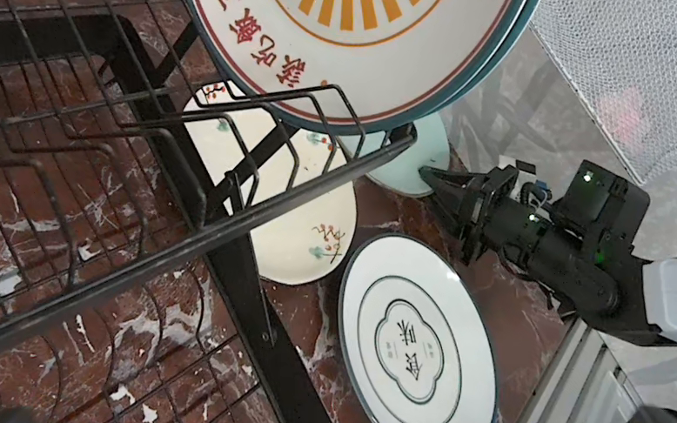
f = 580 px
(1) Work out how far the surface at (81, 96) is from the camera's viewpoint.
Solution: Its depth is about 46.8 centimeters.
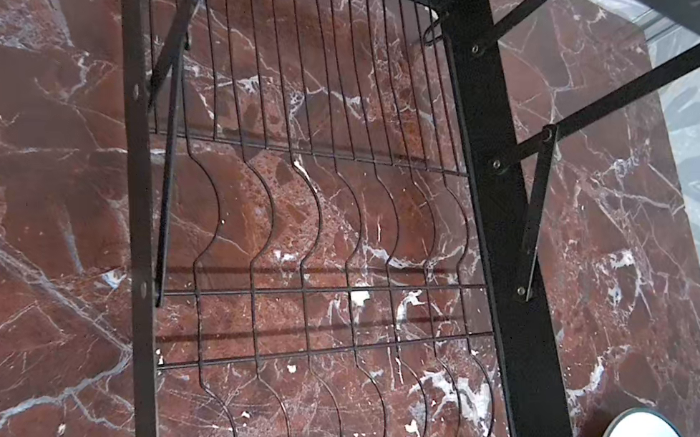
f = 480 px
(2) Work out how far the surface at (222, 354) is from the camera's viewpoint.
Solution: Its depth is about 28.3 centimeters.
